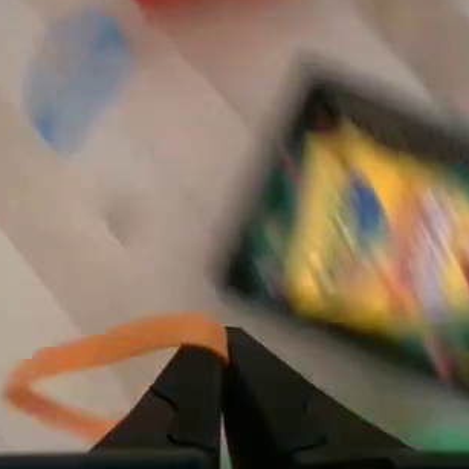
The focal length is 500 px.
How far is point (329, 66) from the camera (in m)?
0.28
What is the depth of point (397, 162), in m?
0.23
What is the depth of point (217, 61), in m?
0.28
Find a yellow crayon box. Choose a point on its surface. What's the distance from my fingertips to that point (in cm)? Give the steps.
Where the fingertips would meet: pixel (224, 349), depth ≈ 10.9 cm
Yellow crayon box: pixel (408, 254), depth ≈ 22.0 cm
Forward = object depth - fingertip depth = 22.0 - 10.9 = 11.1 cm
Right of the fingertips ≈ 9.3 cm
Down from the fingertips ≈ -2.3 cm
Straight-line distance = sqrt(forward^2 + right^2 + down^2) = sqrt(11.1^2 + 9.3^2 + (-2.3)^2) = 14.7 cm
